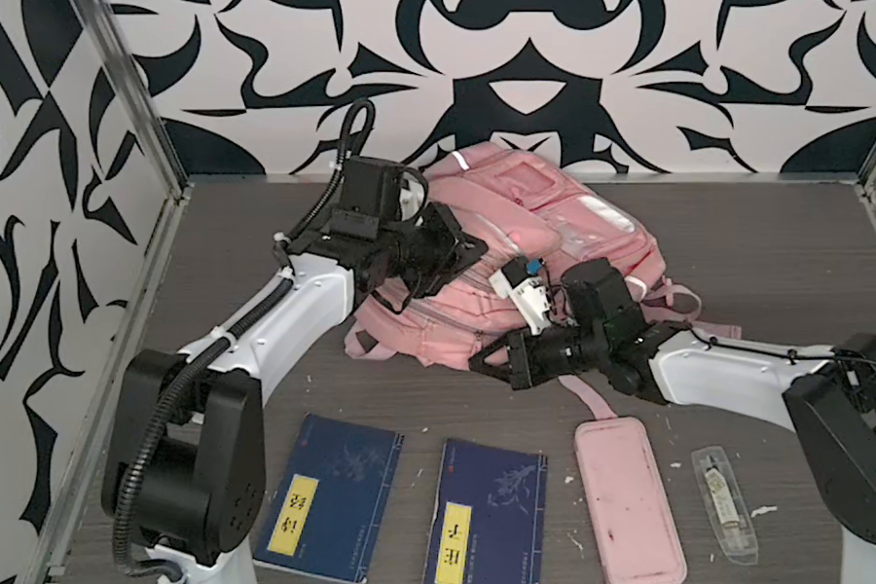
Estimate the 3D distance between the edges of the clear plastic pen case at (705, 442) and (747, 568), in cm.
15.0
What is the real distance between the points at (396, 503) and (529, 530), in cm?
16.5
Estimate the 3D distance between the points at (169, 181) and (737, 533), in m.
1.027
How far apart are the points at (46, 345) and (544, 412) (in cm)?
64.5
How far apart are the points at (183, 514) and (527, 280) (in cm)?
46.0
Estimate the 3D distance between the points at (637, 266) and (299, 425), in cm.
51.1
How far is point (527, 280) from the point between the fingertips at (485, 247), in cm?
8.7
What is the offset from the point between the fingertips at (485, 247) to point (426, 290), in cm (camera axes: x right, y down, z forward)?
-6.6, 5.0, -6.4
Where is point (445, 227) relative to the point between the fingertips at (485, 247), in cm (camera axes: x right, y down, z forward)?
-4.3, -2.1, -9.7
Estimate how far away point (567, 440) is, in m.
0.935
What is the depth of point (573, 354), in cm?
81.1
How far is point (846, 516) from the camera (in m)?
0.543
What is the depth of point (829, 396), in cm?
52.5
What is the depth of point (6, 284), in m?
0.865
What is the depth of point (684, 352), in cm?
68.1
